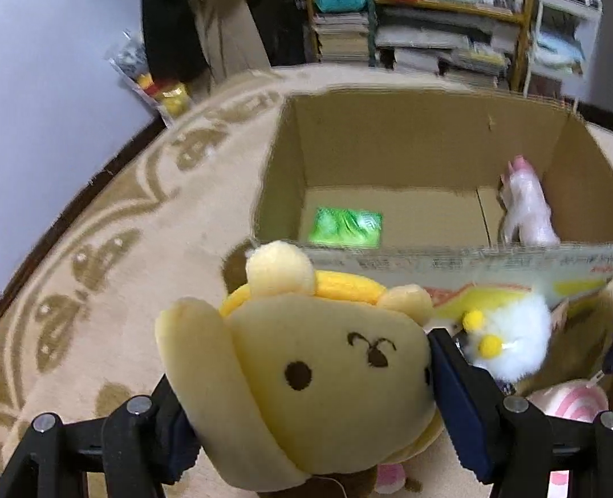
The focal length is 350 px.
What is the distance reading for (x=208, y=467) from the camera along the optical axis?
20.4 cm

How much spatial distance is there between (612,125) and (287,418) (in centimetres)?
162.4

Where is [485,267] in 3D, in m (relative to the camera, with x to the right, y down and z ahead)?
(0.094, 0.010, 0.169)

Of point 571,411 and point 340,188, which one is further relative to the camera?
point 340,188

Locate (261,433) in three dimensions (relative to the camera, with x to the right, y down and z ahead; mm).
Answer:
(-11, 43, 73)

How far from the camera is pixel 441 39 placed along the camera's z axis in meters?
0.903

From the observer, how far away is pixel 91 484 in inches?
7.53

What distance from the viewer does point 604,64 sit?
0.821m

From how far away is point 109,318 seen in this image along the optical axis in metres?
0.282

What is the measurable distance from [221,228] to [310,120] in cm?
13.2

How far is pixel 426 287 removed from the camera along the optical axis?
192mm

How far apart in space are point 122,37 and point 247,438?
1.296 m

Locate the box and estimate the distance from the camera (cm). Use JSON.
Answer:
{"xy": [423, 139], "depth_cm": 27.2}

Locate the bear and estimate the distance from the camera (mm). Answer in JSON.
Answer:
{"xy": [327, 379], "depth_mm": 80}

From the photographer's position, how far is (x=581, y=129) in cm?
20.6

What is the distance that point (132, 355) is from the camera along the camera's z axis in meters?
0.260

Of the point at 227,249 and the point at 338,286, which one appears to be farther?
the point at 227,249

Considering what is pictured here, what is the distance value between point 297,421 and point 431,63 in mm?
1165

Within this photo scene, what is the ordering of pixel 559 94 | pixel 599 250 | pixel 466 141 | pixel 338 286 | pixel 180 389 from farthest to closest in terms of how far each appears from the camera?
pixel 559 94
pixel 466 141
pixel 599 250
pixel 338 286
pixel 180 389
